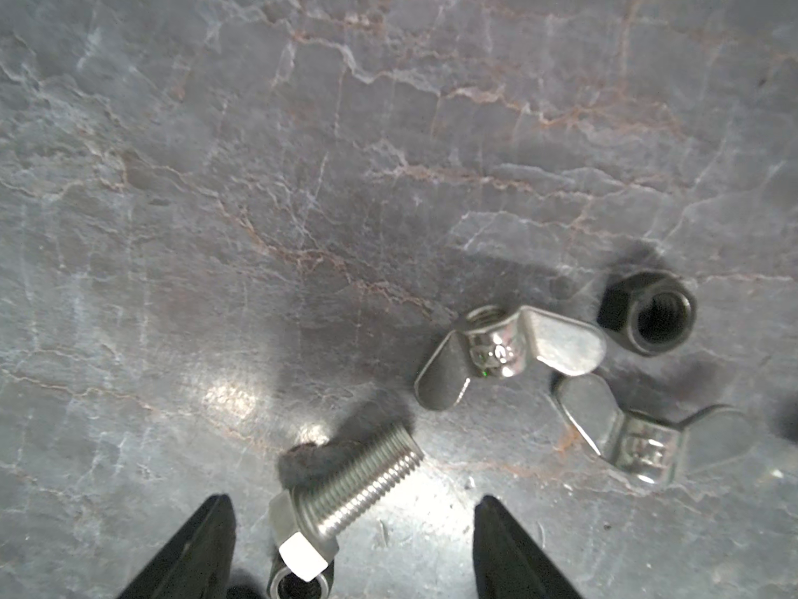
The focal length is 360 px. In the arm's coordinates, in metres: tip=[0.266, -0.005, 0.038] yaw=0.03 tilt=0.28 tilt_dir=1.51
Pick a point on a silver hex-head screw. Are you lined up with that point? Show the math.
Silver hex-head screw: pixel (347, 493)
Where the gripper would land: (344, 470)
Error right in the picture ~ 0.001 m
Error up in the picture ~ -0.005 m
Picture right, in the arm's axes = (cos(yaw), sin(yaw)) = (cos(0.03), sin(0.03)) = (1.000, 0.030)
Picture up, in the arm's axes = (-sin(yaw), cos(yaw)) = (-0.030, 1.000)
Move = error right * picture right + error up * picture up = 0.001 * (1.000, 0.030) + (-0.005) * (-0.030, 1.000) = (0.001, -0.005) m
New position = tip + move = (0.266, -0.005) + (0.001, -0.005) = (0.267, -0.010) m
Distance to move = sqrt(0.001**2 + (-0.005)**2) = 0.005 m
Lined up (within 0.02 m)? 0.005 < 0.02, so yes
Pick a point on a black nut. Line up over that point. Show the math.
Black nut: pixel (647, 314)
Where the gripper would land: (344, 470)
Error right in the picture ~ 0.091 m
Error up in the picture ~ 0.047 m
Picture right, in the arm's axes = (cos(yaw), sin(yaw)) = (cos(0.03), sin(0.03)) = (1.000, 0.030)
Picture up, in the arm's axes = (-sin(yaw), cos(yaw)) = (-0.030, 1.000)
Move = error right * picture right + error up * picture up = 0.091 * (1.000, 0.030) + 0.047 * (-0.030, 1.000) = (0.090, 0.050) m
New position = tip + move = (0.266, -0.005) + (0.090, 0.050) = (0.356, 0.045) m
Distance to move = sqrt(0.090**2 + 0.050**2) = 0.103 m
Lined up before the move (within 0.02 m)? 0.103 >= 0.02, so no
